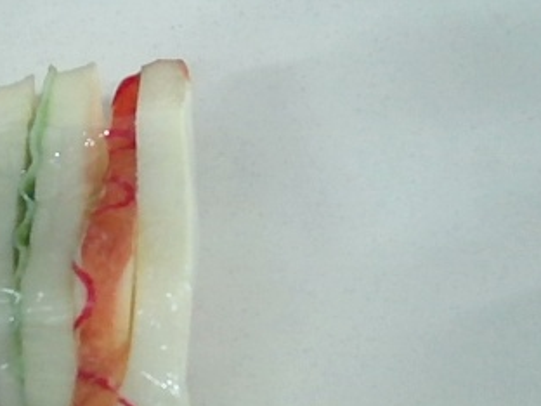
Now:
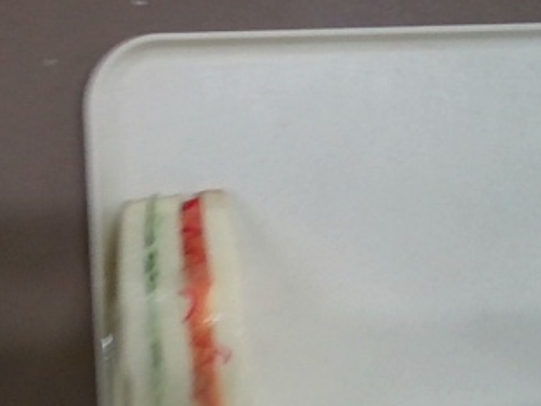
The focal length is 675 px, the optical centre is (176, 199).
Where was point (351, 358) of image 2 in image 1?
[315, 261]
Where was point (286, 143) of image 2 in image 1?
out of view
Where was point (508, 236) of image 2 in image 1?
[515, 54]
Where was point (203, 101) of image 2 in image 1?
out of view
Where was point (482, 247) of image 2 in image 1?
[481, 74]
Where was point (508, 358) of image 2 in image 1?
[528, 226]
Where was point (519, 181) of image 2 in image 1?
out of view
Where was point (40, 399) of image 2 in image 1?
out of view
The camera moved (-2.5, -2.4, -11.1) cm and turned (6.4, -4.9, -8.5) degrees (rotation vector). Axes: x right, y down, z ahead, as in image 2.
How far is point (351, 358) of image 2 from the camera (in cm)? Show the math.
In image 1: (315, 261)
Lens distortion: small
Without the rotation = (315, 261) rotated by (-6.4, 4.9, 8.5) degrees = (363, 365)
Parallax in x = 363 − 351 = 12 px
Pixels from centre = 363 − 176 = 187 px
Depth = (focal length × move right − pixels from centre × move ahead) ÷ parallax = (675 × (-2.5) − 187 × (-11.1)) ÷ 12 = (-1687.5 − (-2075.7)) ÷ 12 = 388.2 ÷ 12 = 32.4 cm
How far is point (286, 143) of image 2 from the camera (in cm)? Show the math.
In image 1: out of view, so can't triangulate
Depth by eye ≈ 32.7 cm
